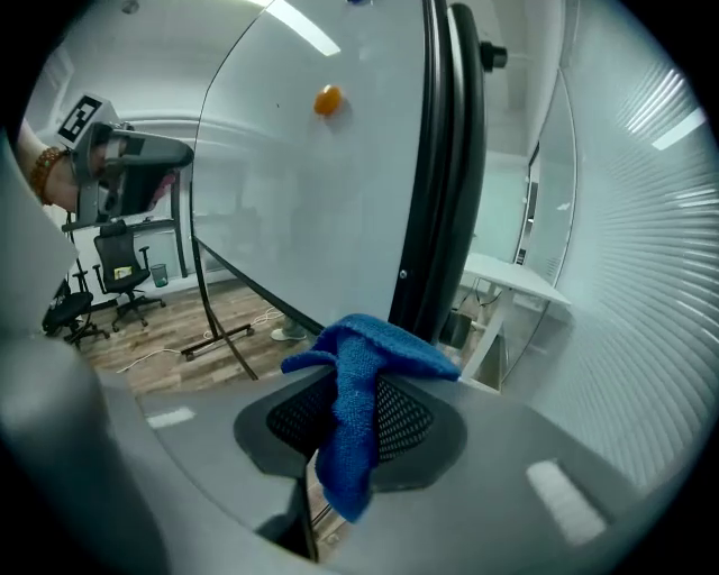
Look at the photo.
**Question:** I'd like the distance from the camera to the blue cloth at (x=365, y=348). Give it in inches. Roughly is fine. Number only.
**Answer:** 4

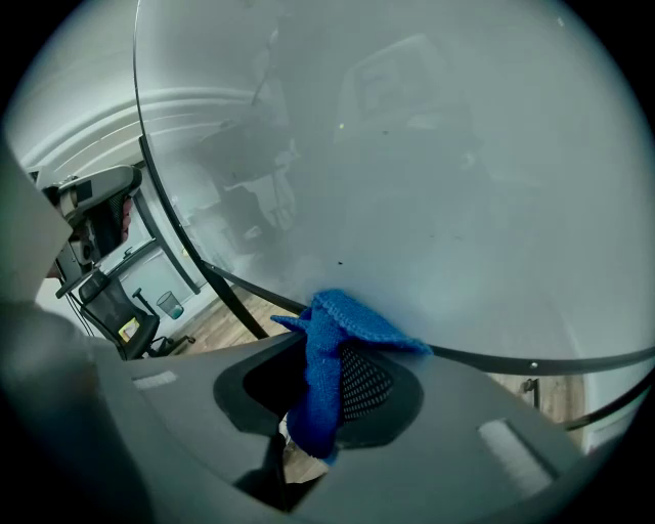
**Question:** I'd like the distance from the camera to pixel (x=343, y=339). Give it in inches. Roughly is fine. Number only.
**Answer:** 4

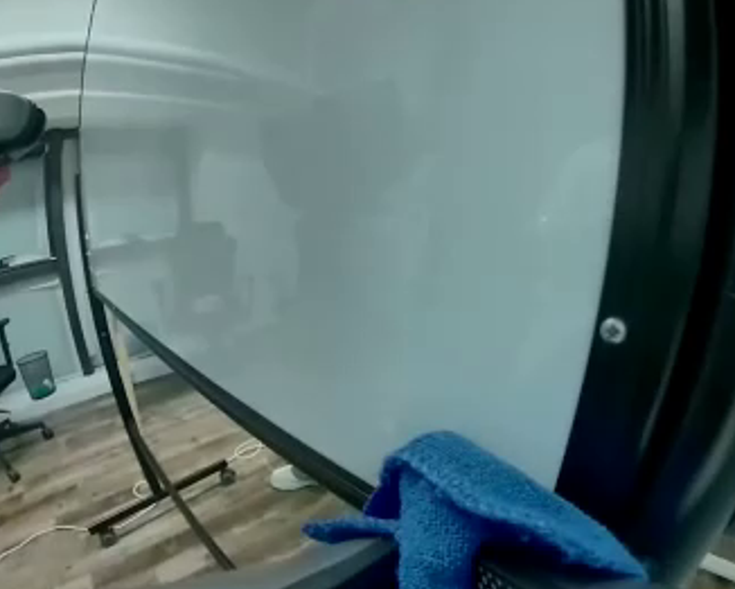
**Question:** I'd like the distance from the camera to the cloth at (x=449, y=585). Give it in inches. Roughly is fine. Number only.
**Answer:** 3

